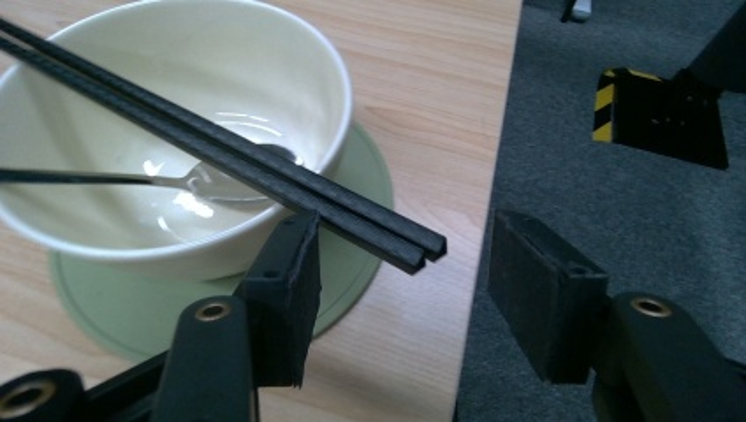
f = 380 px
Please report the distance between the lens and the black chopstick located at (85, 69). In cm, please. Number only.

13.9

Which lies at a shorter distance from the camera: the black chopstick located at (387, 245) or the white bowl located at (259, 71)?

black chopstick

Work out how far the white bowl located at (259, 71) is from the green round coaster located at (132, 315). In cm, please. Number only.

12.0

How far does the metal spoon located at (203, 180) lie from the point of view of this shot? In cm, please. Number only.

16.4

